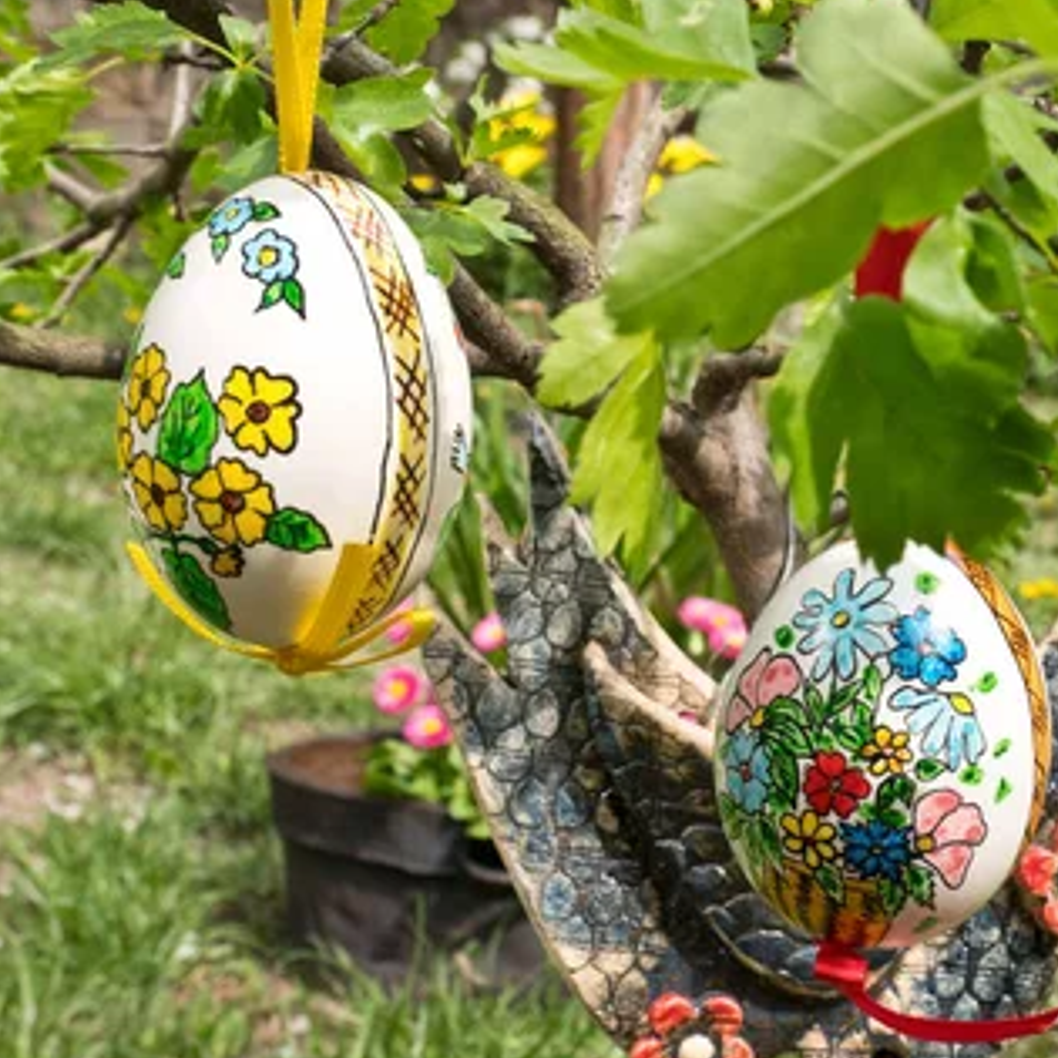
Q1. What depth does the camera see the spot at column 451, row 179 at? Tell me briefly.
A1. Estimated at 50.5 centimetres.

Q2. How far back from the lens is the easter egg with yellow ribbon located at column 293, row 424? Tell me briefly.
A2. Looks like 42.9 centimetres.

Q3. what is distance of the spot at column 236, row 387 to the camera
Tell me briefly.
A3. 43.0 centimetres from the camera.

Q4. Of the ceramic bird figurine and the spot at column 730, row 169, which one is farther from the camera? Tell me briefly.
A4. The farther one is the ceramic bird figurine.

